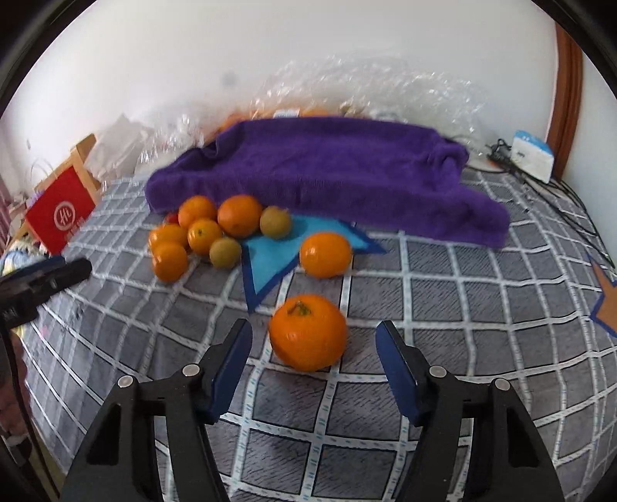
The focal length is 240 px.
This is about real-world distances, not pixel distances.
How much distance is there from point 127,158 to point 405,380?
0.71 meters

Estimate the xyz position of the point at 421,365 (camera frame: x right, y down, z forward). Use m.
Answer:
(0.038, 0.036, 0.073)

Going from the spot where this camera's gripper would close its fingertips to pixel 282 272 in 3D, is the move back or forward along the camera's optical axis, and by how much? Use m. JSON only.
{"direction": "forward", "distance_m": 0.046}

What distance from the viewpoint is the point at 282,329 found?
111 mm

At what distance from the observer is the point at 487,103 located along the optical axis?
321 mm

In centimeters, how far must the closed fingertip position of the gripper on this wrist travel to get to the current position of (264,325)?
3.6

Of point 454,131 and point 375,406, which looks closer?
point 375,406

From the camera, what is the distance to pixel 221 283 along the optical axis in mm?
171

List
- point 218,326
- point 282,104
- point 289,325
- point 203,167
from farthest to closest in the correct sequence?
point 282,104 → point 203,167 → point 218,326 → point 289,325

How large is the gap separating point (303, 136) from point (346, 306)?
294 mm

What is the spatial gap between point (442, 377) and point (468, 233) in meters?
0.15

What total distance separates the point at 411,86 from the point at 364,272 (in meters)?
0.37

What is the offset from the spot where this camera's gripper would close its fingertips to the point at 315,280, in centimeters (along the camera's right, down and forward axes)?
(0.1, -2.4, 3.9)

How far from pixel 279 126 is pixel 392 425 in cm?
40.5

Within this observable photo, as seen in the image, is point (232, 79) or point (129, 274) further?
point (232, 79)

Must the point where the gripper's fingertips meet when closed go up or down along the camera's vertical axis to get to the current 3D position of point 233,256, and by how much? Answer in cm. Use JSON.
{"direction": "up", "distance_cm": 4.2}

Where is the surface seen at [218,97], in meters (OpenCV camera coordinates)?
(-0.232, -0.403, 0.446)

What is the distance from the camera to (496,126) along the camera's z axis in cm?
34.9

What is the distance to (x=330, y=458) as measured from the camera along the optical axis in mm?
88

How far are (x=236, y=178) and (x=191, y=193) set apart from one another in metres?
0.07

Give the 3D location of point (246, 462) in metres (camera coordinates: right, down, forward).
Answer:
(-0.035, 0.104, 0.088)

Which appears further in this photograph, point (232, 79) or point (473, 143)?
point (232, 79)

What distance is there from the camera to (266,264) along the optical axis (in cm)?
18.2

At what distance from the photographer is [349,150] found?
29.7 cm

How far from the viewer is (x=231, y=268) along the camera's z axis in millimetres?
180

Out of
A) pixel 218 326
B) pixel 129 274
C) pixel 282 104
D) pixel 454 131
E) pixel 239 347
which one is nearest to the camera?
pixel 239 347

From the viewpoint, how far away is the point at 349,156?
283 millimetres
